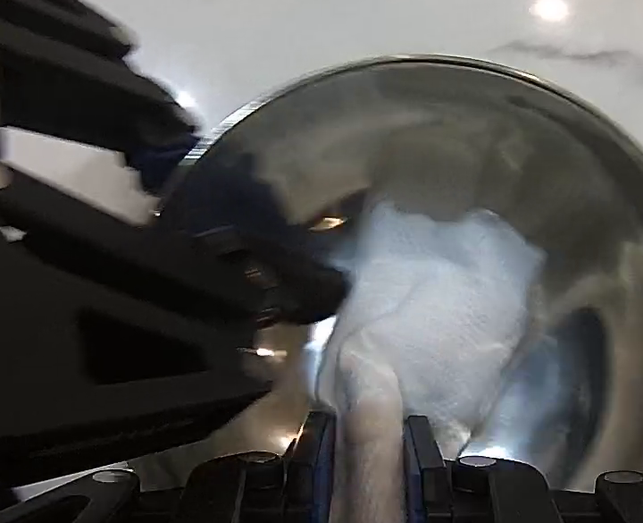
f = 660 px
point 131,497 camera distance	9.0 cm
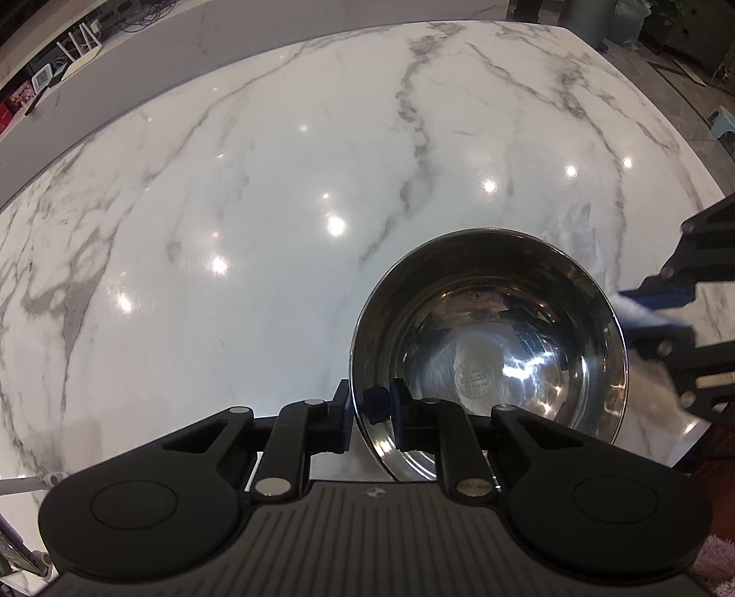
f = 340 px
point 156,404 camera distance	20.3 cm
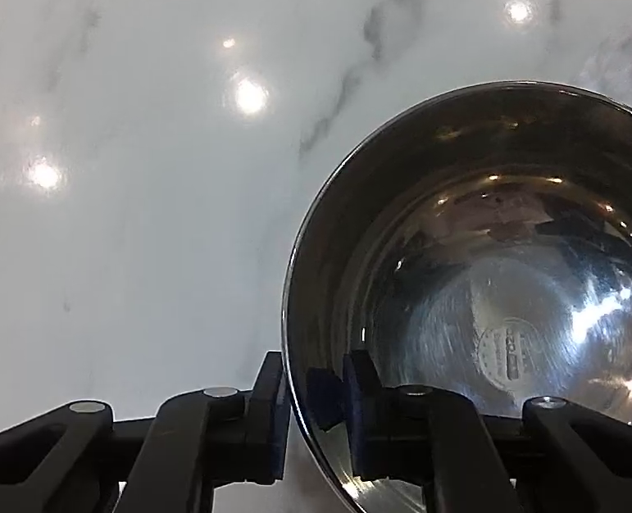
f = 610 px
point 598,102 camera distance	15.5 cm
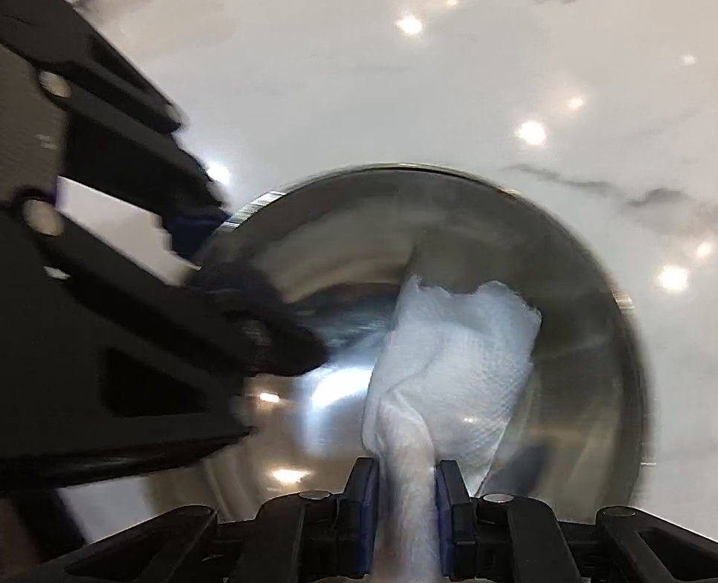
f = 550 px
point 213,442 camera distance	10.3 cm
